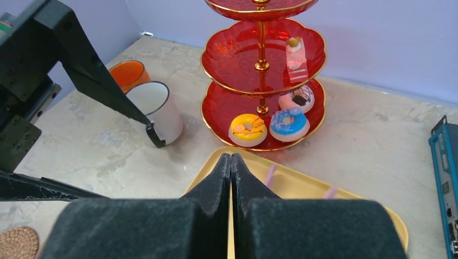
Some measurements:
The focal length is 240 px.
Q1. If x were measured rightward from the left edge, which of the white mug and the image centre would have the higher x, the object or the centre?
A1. the centre

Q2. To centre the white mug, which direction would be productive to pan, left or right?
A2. left

